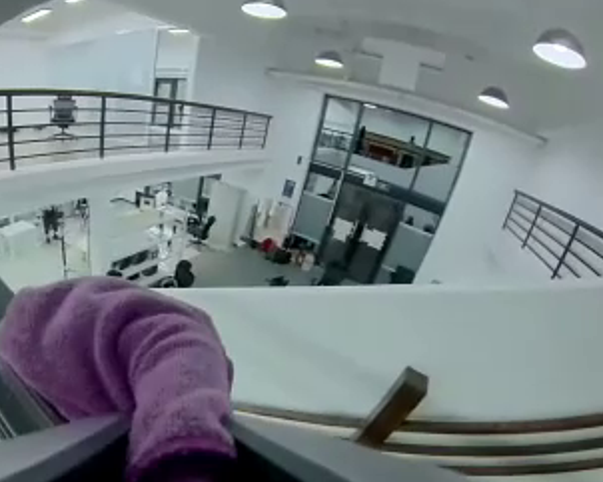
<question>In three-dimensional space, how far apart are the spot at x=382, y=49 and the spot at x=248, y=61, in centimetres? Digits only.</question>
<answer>281</answer>
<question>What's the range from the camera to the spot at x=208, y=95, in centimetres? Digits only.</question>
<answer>532</answer>
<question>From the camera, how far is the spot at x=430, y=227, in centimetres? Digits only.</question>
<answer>755</answer>
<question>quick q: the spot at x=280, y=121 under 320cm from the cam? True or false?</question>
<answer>false</answer>
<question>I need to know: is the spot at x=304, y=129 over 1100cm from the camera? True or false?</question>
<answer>false</answer>
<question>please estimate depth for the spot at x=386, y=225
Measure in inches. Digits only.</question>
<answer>310</answer>
